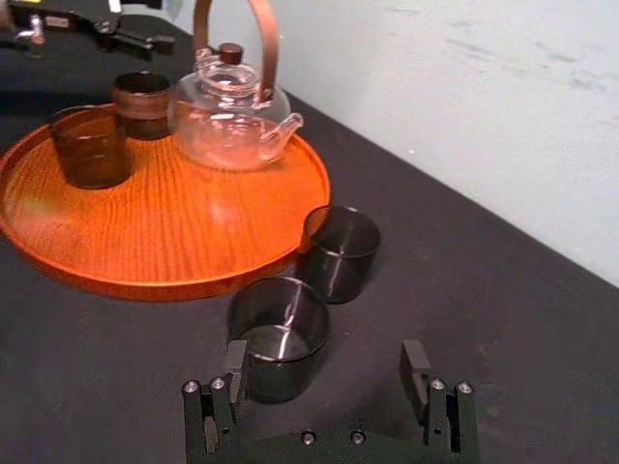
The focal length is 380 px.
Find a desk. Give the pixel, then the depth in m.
(504,291), 0.368 m
